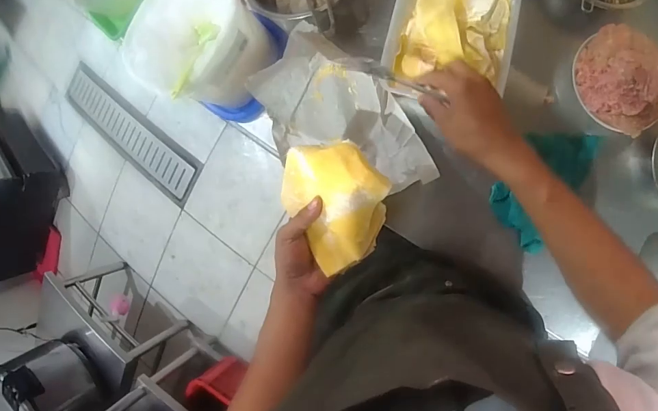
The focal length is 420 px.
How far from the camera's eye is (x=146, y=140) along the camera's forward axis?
72.80 inches

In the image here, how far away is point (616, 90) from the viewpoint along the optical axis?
43.0cm

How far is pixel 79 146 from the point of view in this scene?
198.1 centimetres

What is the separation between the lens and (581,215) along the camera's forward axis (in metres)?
0.355

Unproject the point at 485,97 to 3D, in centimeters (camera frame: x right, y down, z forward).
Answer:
(15.8, -11.5, 40.6)

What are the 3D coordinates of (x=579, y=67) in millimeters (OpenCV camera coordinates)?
(323, -192, 467)

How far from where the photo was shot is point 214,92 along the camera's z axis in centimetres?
54.0

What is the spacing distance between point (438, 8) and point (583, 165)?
0.308 meters

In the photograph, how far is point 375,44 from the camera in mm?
590

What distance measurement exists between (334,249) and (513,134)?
0.779 feet

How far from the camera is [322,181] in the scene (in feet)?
1.520

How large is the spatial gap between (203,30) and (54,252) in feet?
6.965

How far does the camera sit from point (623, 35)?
16.75 inches

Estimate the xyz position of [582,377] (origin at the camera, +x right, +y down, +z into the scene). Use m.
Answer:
(0.145, 0.104, 0.200)

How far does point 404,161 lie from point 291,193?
17.4 cm

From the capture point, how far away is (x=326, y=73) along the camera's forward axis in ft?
2.025

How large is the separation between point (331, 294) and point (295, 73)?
333 mm
